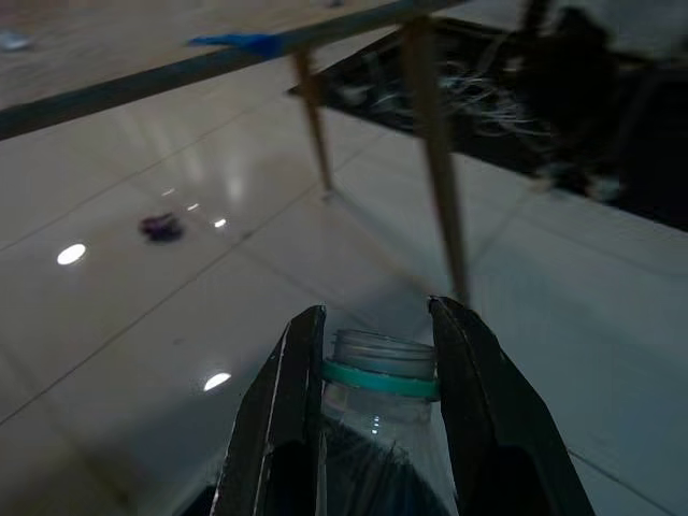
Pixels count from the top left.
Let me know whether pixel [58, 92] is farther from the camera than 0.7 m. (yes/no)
No

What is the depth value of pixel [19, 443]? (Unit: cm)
I'd say 87.9 cm.

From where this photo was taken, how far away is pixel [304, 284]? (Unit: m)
The depth is 1.123 m.

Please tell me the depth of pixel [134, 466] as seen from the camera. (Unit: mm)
That's 845 mm.

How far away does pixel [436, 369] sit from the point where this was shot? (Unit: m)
About 0.096 m.

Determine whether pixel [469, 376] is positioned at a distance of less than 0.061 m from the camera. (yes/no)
No

